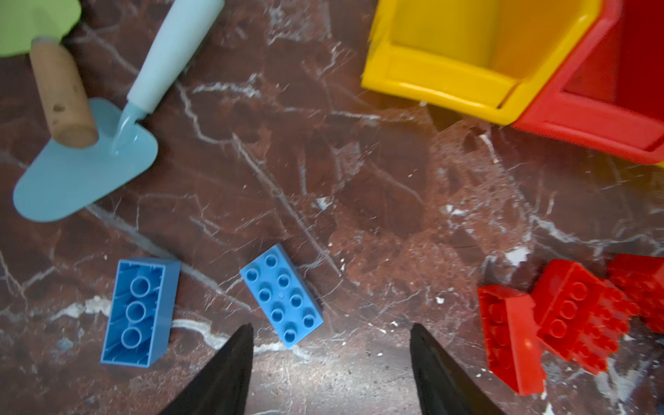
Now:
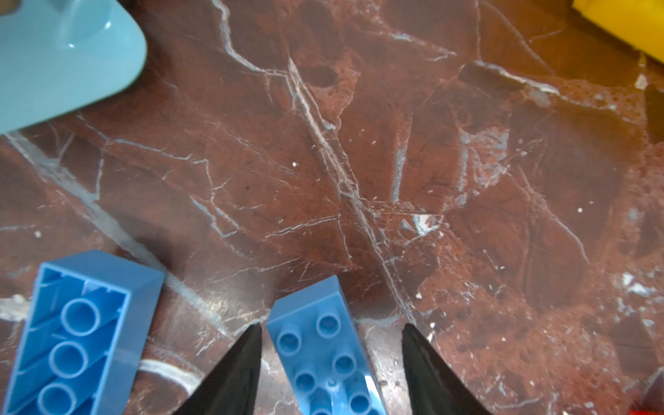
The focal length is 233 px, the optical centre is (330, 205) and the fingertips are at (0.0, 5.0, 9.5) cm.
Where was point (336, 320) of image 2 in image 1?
[274, 257]
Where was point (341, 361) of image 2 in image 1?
[282, 279]
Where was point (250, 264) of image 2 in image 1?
[229, 248]
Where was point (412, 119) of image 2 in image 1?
[304, 148]
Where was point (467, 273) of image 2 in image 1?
[355, 225]
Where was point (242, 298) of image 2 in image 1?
[227, 268]
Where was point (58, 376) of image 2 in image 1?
[131, 322]
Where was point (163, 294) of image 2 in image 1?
[180, 277]
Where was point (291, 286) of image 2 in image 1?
[254, 255]
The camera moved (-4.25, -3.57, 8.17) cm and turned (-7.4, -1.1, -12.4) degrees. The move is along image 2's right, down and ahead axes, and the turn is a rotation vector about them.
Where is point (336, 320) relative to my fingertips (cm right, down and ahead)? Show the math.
In image 1: (274, 257)
Lens distortion: small
Corrected for the turn = (274, 257) rotated by (7.4, 1.1, 12.4) degrees = (273, 214)
Shift in y = 214 - 320 = -106 px
Pixels from centre = 214 - 205 = 9 px
Depth = (focal length * move down - pixels from centre * move ahead) / shift = (233 * (-3.57) - 9 * 8.17) / (-106) = (-831.81 - 73.53) / (-106) = -905.34 / (-106) = 8.5 cm
Right of the camera ≈ 0.2 cm
Down from the camera ≈ 4.0 cm
Offset = (right, down, depth) - fingertips = (0.2, 4.0, 8.5) - (0.0, 5.0, 9.5) = (0.2, -1.0, -1.0) cm
Would the fingertips close on that exact spot? maybe
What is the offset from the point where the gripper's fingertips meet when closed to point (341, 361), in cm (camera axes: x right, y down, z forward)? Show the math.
In image 1: (282, 279)
Lens distortion: small
Corrected for the turn = (282, 279) rotated by (7.4, 1.1, 12.4) degrees = (277, 236)
Shift in y = 236 - 361 = -125 px
Pixels from centre = 236 - 205 = 31 px
Depth = (focal length * move down - pixels from centre * move ahead) / shift = (233 * (-3.57) - 31 * 8.17) / (-125) = (-831.81 - 253.27) / (-125) = -1085.08 / (-125) = 8.7 cm
Right of the camera ≈ 0.4 cm
Down from the camera ≈ 5.4 cm
Offset = (right, down, depth) - fingertips = (0.4, 5.4, 8.7) - (0.0, 5.0, 9.5) = (0.4, 0.4, -0.8) cm
Would the fingertips close on that exact spot? yes
